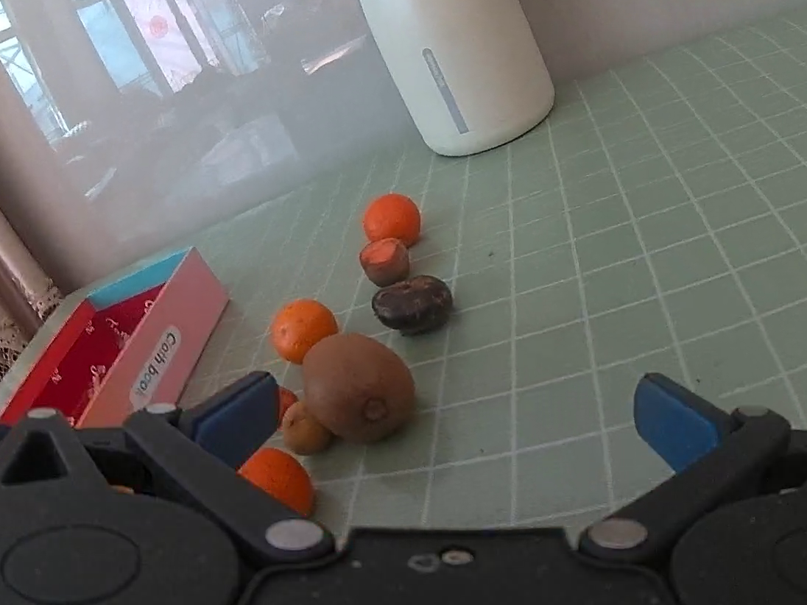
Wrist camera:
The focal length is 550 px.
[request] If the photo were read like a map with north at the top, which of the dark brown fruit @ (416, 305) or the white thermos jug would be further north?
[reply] The white thermos jug
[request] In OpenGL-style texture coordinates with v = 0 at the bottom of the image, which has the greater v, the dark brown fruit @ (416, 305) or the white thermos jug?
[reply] The white thermos jug
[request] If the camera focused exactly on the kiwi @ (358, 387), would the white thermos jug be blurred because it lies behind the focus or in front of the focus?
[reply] Behind the focus
